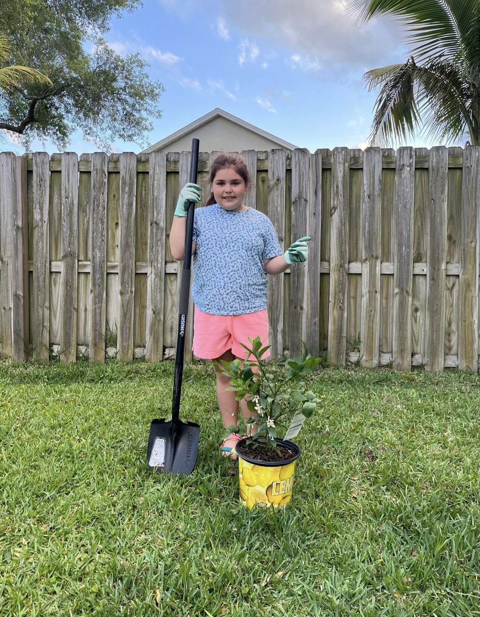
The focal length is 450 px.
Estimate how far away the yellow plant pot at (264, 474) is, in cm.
181.3
